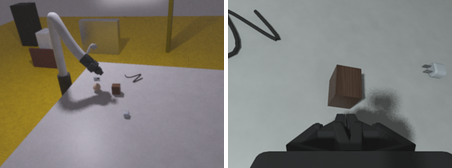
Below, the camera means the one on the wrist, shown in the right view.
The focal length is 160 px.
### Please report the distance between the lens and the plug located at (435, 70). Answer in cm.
The camera is 33.9 cm from the plug located at (435, 70).

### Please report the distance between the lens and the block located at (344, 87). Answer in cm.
The camera is 22.8 cm from the block located at (344, 87).

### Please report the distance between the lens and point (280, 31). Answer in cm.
The camera is 30.4 cm from point (280, 31).

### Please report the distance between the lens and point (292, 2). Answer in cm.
The camera is 34.5 cm from point (292, 2).

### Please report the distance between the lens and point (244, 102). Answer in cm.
The camera is 23.3 cm from point (244, 102).

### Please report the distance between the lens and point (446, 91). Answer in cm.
The camera is 35.0 cm from point (446, 91).

